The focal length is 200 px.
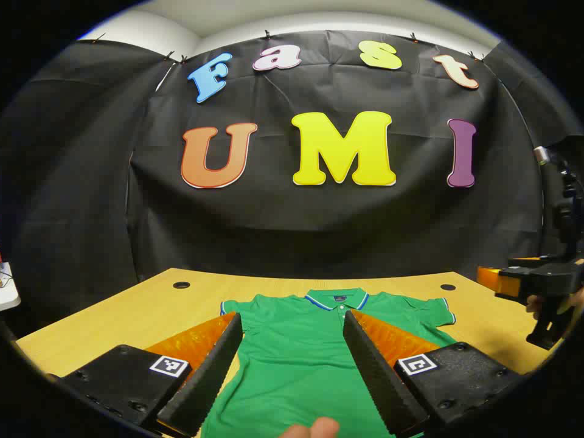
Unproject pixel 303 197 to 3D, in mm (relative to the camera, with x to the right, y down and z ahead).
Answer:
(40, -82, 644)

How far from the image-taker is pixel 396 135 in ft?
1.751

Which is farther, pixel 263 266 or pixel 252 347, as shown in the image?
pixel 263 266

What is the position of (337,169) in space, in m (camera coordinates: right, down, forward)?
(0.147, -0.184, 0.604)

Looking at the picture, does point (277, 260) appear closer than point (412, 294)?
No

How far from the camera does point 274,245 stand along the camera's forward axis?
0.661 metres

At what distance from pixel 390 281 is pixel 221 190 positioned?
0.666m

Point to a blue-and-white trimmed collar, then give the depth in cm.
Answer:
[319,302], 41.5 cm

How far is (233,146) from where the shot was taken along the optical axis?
660 mm

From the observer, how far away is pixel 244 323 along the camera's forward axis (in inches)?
12.95

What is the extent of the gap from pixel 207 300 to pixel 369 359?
463mm

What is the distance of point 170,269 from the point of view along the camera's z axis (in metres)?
0.603

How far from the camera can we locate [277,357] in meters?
0.238

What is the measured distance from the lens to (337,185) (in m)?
0.614

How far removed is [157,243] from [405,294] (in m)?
0.904

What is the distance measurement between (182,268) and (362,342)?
78.7 centimetres

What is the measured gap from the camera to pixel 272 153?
0.656m

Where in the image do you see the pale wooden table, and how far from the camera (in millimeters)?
(147, 304), 345 millimeters

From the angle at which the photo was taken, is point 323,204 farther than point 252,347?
Yes
